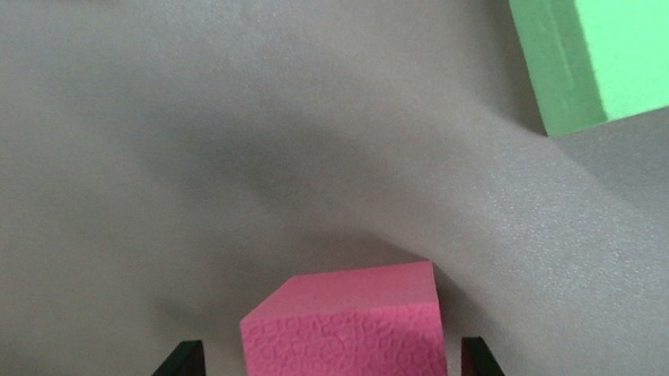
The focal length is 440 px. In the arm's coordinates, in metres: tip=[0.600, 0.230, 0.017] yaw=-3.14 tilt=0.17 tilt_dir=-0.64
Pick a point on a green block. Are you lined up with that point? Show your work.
Green block: pixel (626, 20)
Where the gripper would land: (334, 344)
Offset right in the image ≈ 0.087 m
Offset up in the image ≈ 0.103 m
Image right, in the arm's axes = (cos(yaw), sin(yaw)) = (cos(-3.14), sin(-3.14)) = (-1.000, -0.002)
Image up, in the arm's axes = (-sin(yaw), cos(yaw)) = (0.002, -1.000)
Move = offset right × image right + offset up × image up = 0.087 × (-1.000, -0.002) + 0.103 × (0.002, -1.000) = (-0.087, -0.103) m
Goal = tip + move = (0.600, 0.230) + (-0.087, -0.103) = (0.513, 0.127) m
Length of the move = √((-0.087)² + (-0.103)²) = 0.135 m
Lined up (within 0.02 m)? 0.135 ≥ 0.02, so no
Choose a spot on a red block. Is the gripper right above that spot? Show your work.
Red block: pixel (351, 366)
Where the gripper would land: (334, 344)
Offset right in the image ≈ 0.012 m
Offset up in the image ≈ 0.008 m (as if seen from straight overhead; perspective puts the point's pixel below the landing spot)
Image right, in the arm's axes = (cos(yaw), sin(yaw)) = (cos(-3.14), sin(-3.14)) = (-1.000, -0.002)
Image up, in the arm's axes = (-sin(yaw), cos(yaw)) = (0.002, -1.000)
Move = offset right × image right + offset up × image up = 0.012 × (-1.000, -0.002) + 0.008 × (0.002, -1.000) = (-0.012, -0.008) m
Goal = tip + move = (0.600, 0.230) + (-0.012, -0.008) = (0.588, 0.222) m
Length of the move = √((-0.012)² + (-0.008)²) = 0.014 m
Lined up (within 0.02 m)? 0.014 < 0.02, so yes
